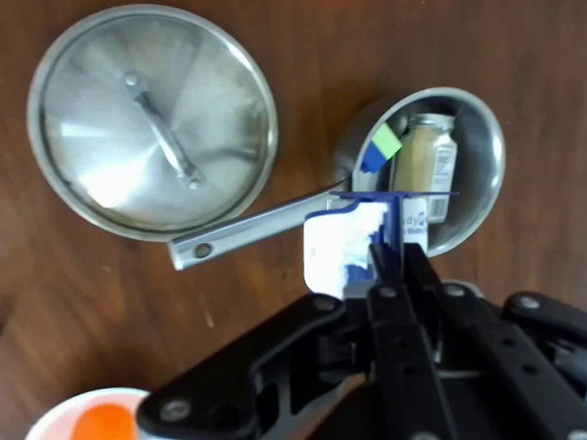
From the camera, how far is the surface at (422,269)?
14.5 centimetres.
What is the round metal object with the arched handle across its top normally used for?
Covering a pot or pan
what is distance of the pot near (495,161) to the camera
37.8 centimetres.
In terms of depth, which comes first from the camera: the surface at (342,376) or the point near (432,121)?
The surface at (342,376).
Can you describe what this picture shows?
A black robotic gripper holds a blue and white item near a metal pot containing a jar and a blue and green object, with a lidded metal pan and part of a bowl with something orange in it also on a brown wooden surface.
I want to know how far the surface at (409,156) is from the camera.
36.3 centimetres.
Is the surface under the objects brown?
Yes, it is brown
